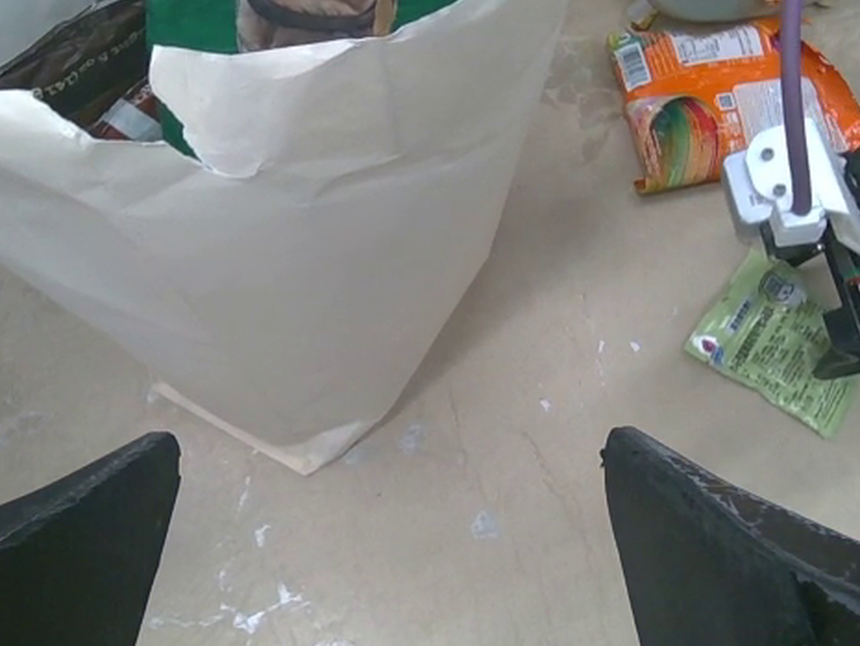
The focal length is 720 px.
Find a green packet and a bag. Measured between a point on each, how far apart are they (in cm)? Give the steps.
Green packet: at (762, 335), depth ~ 46.4 cm
Bag: at (282, 273), depth ~ 27.1 cm
Difference across the image ~ 27.3 cm
Depth difference = 46.4 - 27.1 = 19.3 cm
Total distance = sqrt(difference across the image**2 + depth difference**2) = sqrt(27.3**2 + 19.3**2) = 33.4 cm
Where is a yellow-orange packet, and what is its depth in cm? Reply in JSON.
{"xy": [701, 91], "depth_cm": 49.8}
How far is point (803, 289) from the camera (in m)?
0.472
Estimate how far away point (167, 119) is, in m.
0.365
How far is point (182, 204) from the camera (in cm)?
22.9
